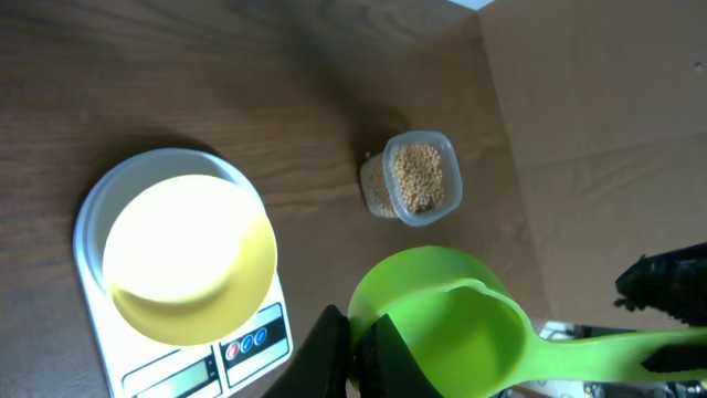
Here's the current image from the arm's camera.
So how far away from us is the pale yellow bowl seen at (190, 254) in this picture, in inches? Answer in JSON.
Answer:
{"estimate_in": 11.2}
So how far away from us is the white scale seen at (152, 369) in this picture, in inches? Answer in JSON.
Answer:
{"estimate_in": 10.7}
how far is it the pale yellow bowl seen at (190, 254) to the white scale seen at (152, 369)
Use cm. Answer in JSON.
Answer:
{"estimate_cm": 9.1}
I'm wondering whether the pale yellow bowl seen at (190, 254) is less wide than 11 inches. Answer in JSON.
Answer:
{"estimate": true}
